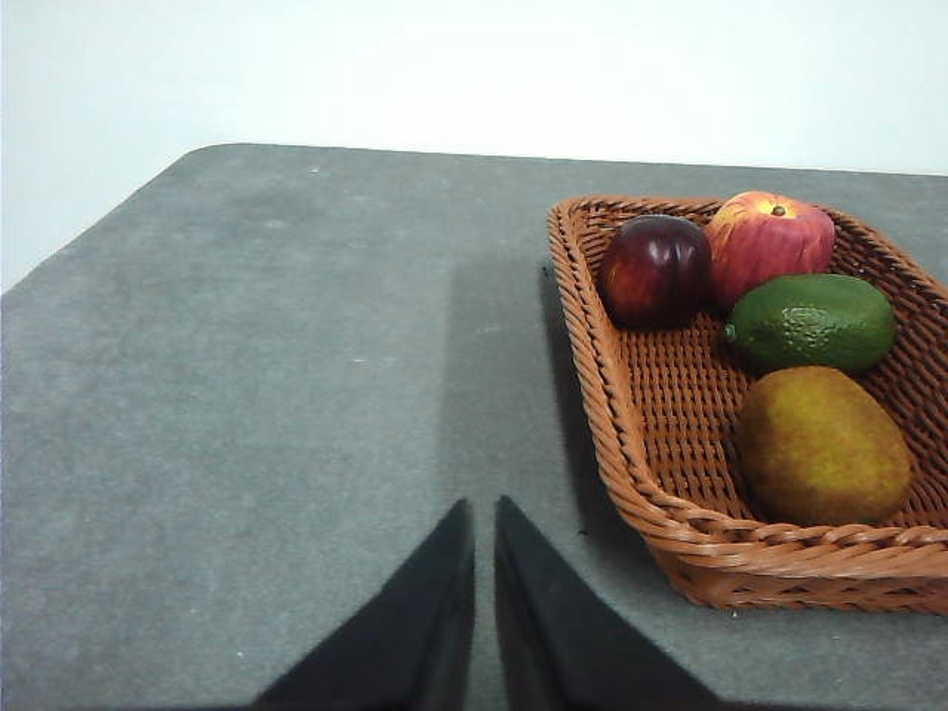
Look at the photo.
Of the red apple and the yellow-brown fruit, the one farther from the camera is the red apple.
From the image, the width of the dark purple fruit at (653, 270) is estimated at 2.4 inches.
